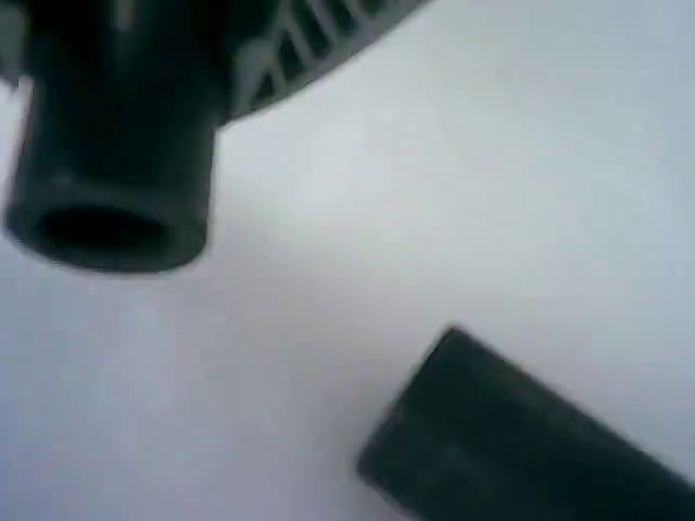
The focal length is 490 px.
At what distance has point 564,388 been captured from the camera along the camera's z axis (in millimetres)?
184

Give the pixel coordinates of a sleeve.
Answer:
(512,433)
